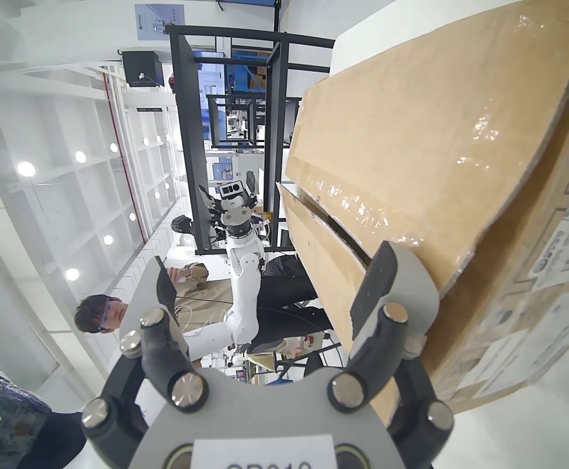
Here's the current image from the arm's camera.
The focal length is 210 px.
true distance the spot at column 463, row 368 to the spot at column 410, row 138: 11.9 cm.
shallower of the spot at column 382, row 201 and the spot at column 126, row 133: The spot at column 382, row 201.
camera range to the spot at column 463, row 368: 10.3 cm.
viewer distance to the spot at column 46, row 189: 307.5 cm.
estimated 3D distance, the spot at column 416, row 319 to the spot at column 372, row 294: 1.7 cm.
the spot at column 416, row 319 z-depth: 7.3 cm.
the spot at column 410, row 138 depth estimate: 9.7 cm.
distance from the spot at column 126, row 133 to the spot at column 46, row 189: 185.6 cm.
